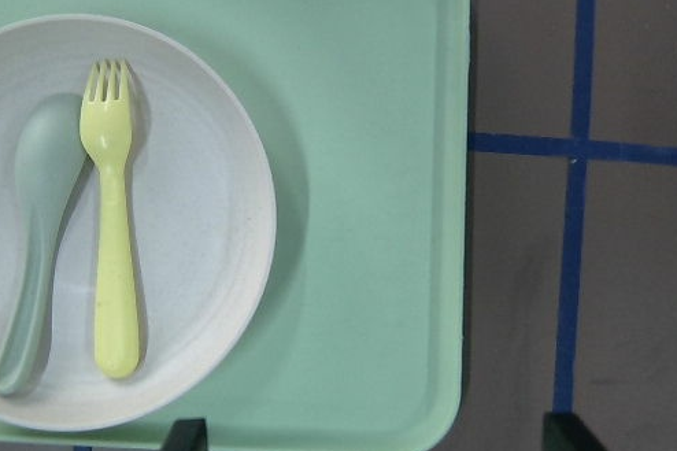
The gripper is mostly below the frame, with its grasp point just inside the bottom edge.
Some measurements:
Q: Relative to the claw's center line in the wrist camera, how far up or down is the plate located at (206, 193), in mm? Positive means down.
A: -48
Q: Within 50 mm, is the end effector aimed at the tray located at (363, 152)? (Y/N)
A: N
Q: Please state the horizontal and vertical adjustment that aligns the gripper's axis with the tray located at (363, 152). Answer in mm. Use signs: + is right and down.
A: [7, -69]
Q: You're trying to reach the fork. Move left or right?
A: left
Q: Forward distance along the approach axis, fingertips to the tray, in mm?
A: 178
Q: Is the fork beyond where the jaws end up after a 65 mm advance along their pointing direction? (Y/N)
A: Y
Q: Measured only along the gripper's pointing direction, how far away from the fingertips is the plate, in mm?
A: 170
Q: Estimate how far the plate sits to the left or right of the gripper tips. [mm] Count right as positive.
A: -74
